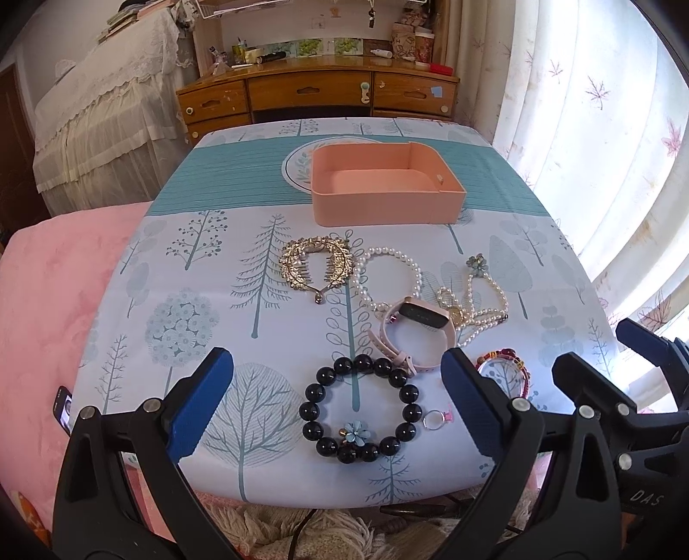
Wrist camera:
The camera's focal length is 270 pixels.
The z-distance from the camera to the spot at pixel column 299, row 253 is twenty-seven centimetres.
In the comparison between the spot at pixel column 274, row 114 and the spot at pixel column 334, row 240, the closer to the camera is the spot at pixel column 334, row 240.
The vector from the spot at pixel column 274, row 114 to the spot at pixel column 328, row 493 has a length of one hundred seventeen centimetres.
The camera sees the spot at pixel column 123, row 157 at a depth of ninety-two centimetres.
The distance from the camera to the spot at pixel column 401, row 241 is twenty-nine centimetres.
